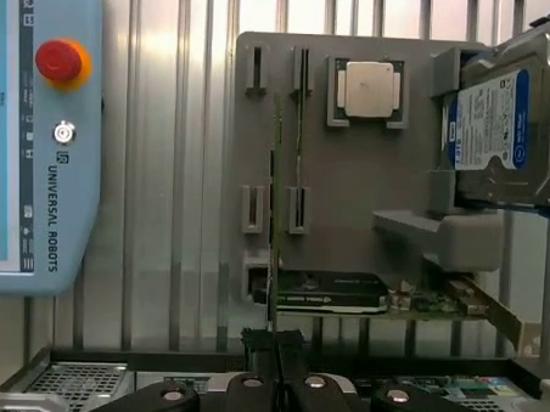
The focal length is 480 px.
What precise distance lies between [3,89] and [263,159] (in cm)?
20.3

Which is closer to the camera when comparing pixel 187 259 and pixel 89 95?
pixel 89 95

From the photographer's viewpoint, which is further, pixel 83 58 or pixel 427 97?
pixel 427 97

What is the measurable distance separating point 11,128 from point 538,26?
0.355m

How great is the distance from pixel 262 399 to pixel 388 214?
12.08 inches

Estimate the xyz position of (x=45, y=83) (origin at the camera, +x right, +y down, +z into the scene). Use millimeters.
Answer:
(-167, -90, 339)

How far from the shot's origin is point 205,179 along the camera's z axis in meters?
0.392

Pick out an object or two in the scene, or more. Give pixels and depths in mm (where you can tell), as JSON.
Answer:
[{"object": "hard drive", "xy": [510, 129], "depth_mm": 297}, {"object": "holder", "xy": [352, 215], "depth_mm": 395}, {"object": "ram", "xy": [276, 215]}, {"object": "square silver processor", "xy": [369, 88], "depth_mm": 377}]

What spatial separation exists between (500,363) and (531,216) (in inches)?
4.97

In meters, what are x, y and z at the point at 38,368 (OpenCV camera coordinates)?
(-0.182, 0.126, 0.361)

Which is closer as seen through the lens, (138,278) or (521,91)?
(521,91)

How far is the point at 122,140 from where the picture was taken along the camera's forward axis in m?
0.384

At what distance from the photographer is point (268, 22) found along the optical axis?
38.8 centimetres

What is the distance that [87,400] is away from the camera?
1.069 ft

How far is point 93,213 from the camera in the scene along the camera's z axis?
0.355m

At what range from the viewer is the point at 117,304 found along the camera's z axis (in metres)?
0.390

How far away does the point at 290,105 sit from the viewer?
386 mm

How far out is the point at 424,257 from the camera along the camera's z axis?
0.400 metres
